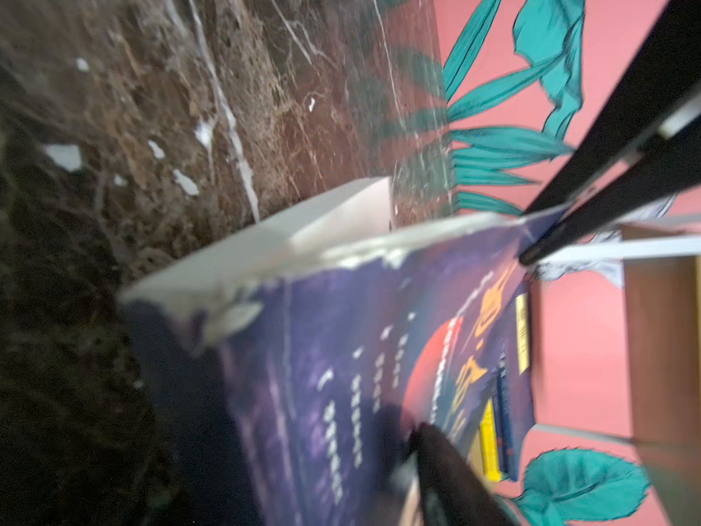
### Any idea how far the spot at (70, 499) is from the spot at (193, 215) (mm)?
74 mm

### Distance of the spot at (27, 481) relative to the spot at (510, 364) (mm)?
361 mm

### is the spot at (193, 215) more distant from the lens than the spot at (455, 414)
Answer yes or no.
no

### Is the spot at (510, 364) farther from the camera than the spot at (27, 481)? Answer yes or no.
yes

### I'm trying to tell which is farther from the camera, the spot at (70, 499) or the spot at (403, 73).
the spot at (403, 73)

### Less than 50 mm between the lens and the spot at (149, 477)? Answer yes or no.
no

